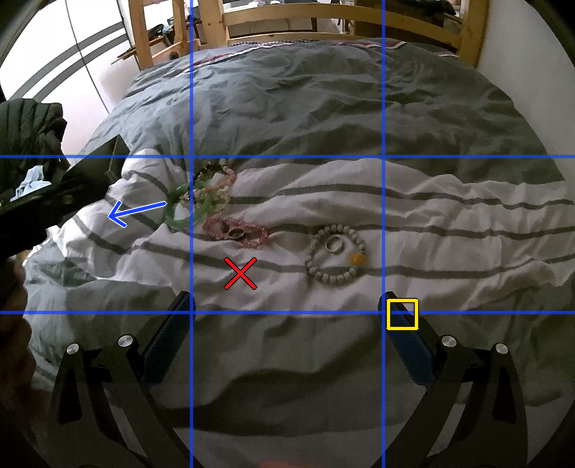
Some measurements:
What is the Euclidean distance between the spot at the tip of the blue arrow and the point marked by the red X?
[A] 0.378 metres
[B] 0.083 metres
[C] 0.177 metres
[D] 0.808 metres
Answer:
C
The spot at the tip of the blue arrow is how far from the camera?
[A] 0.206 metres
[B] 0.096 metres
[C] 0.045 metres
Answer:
A
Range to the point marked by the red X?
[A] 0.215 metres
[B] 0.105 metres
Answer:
A
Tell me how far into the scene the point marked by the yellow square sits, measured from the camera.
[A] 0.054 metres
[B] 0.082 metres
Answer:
B
